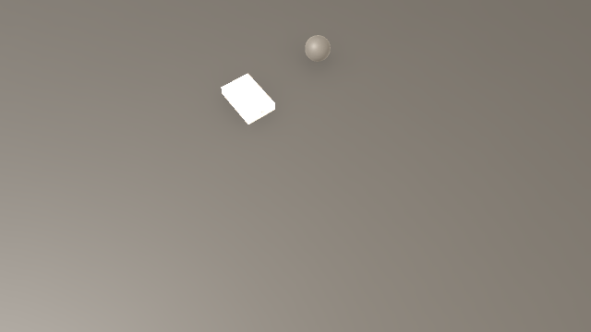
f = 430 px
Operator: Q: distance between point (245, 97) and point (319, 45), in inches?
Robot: 4
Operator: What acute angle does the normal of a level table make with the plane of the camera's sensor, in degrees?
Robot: 60
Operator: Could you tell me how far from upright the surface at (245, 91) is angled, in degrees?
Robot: 90
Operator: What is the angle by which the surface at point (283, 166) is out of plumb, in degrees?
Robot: 90
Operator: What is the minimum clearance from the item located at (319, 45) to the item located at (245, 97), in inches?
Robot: 3
